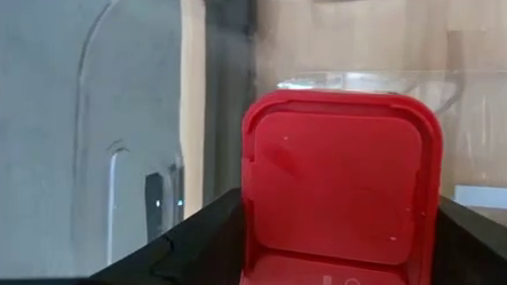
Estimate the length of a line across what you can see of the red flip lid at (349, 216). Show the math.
Physical size ≈ 4.6 cm
Edges: (244, 214), (435, 218)
Apparent size = sqrt((435 - 244)^2 + (218 - 214)^2) = 191 px
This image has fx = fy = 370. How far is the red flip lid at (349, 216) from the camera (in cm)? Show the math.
Distance = focal length * physical size / apparent size = 370 * 4.6 / 191 = 8.9 cm
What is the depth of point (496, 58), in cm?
16.8
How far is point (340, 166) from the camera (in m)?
0.09
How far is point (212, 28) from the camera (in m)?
0.19
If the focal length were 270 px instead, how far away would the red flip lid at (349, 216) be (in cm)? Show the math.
Distance = focal length * physical size / apparent size = 270 * 4.6 / 191 = 6.5 cm
